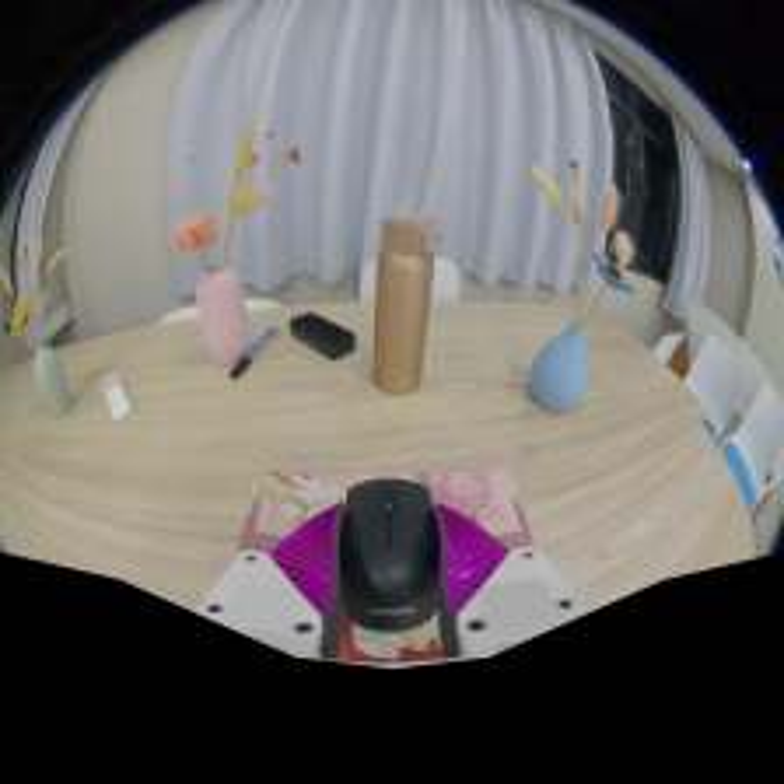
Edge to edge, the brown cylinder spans 0.062 m.
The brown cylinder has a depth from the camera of 0.288 m.
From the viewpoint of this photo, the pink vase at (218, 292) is 0.344 m away.
